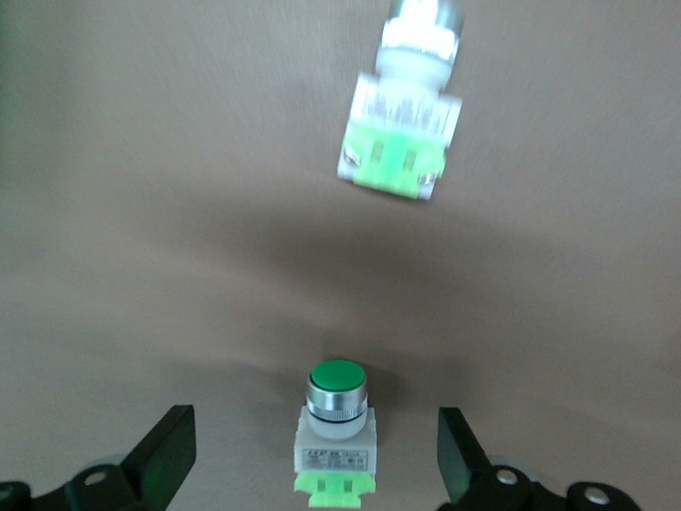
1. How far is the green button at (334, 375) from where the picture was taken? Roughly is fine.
19 cm
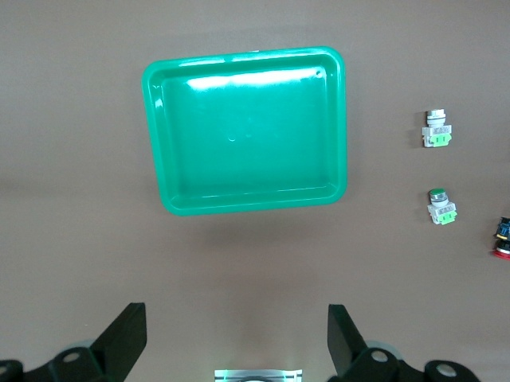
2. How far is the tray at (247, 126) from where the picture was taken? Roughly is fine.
55 cm
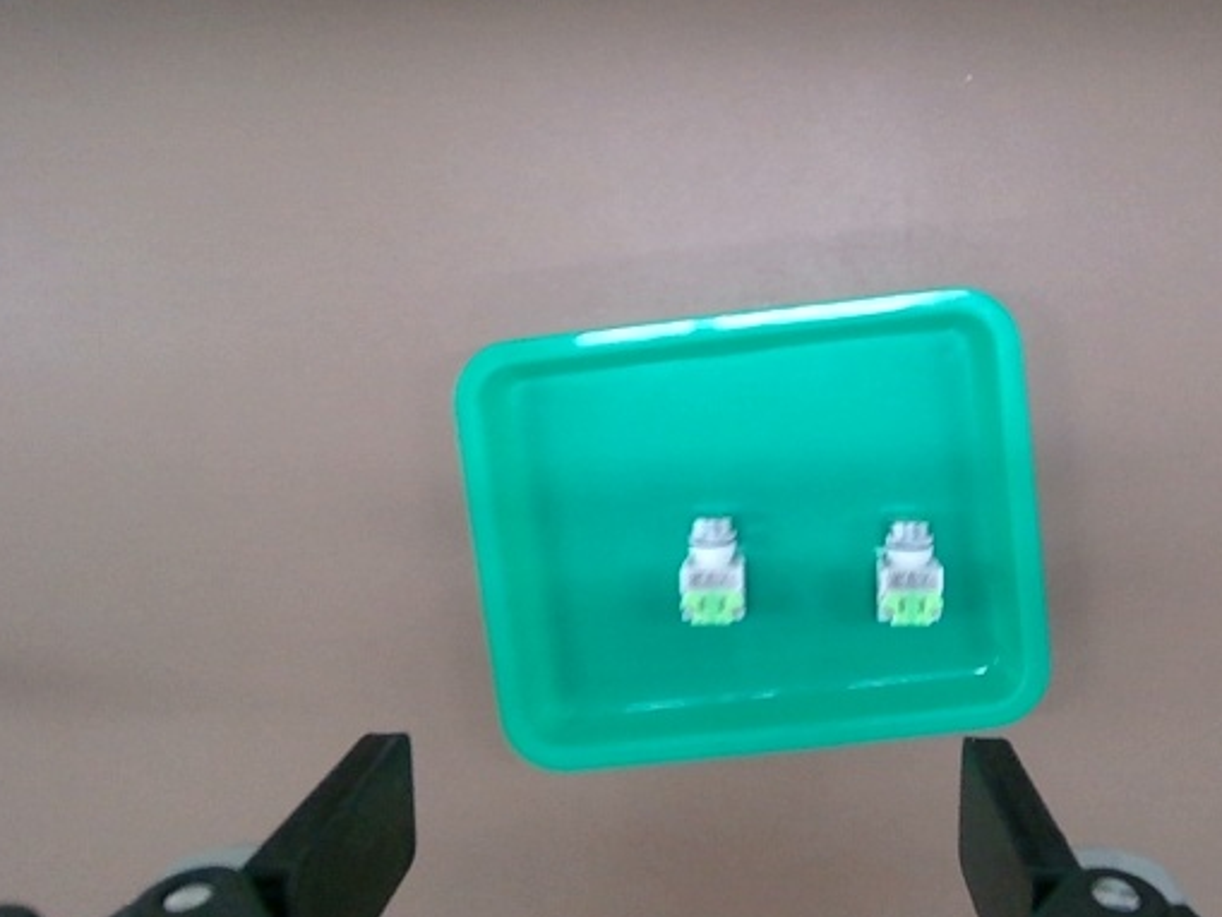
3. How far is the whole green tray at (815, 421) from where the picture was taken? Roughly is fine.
57 cm
